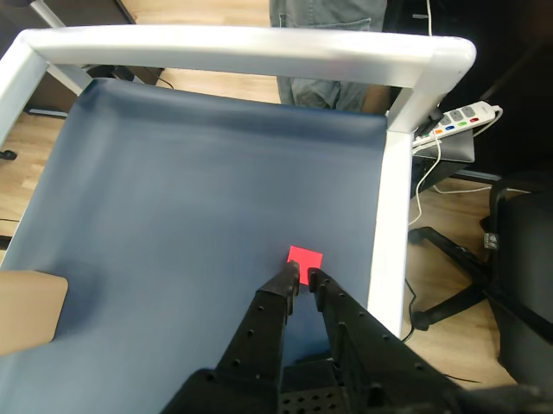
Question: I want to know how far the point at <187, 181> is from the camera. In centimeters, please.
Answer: 22.7 centimeters

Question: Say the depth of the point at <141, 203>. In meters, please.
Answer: 0.224 meters

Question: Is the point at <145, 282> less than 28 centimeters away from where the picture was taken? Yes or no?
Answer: yes

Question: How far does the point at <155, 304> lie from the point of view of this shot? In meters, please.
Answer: 0.197 meters

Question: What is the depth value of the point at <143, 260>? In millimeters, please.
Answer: 209 millimeters

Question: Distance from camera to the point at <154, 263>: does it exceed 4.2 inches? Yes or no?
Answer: yes

